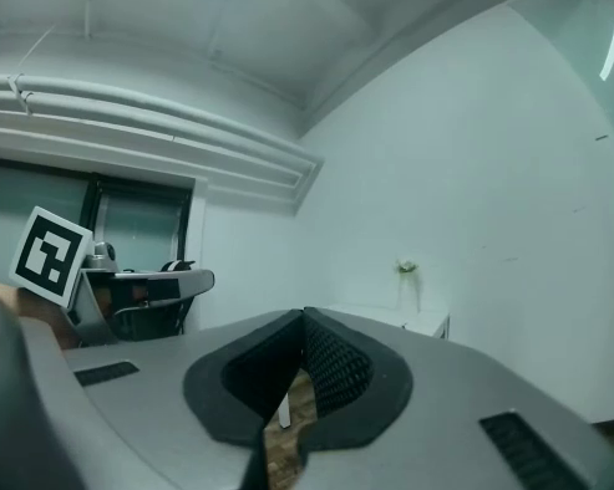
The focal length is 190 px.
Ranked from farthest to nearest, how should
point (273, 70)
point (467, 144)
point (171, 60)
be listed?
point (273, 70) > point (171, 60) > point (467, 144)

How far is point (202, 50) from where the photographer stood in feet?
4.02

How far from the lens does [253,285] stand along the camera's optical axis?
1.68 m

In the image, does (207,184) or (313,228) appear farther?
(313,228)

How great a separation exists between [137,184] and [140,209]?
0.22 m

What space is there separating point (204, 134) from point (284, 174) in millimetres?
975

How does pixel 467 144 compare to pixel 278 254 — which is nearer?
pixel 467 144

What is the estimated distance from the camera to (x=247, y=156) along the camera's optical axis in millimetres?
1617

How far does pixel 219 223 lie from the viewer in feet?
5.12

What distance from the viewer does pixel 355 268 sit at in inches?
53.88

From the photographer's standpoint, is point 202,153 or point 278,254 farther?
point 278,254

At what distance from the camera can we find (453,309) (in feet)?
2.71

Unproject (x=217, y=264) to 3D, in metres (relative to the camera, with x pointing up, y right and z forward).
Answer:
(-0.177, -0.749, 1.507)

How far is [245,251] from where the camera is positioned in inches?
66.36

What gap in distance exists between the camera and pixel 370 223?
1271mm

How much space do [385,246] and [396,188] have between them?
1.267 ft

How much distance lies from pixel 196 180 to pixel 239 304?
112.8 cm

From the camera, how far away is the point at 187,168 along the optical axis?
1390 mm

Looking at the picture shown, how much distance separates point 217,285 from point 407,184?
62.97 inches

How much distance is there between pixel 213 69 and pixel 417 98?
7.102 ft

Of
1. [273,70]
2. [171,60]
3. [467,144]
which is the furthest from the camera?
[273,70]

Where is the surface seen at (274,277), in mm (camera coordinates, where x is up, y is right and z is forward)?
(-325, -314, 1831)

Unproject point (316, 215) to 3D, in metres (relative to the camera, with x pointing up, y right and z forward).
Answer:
(0.274, 0.094, 1.746)
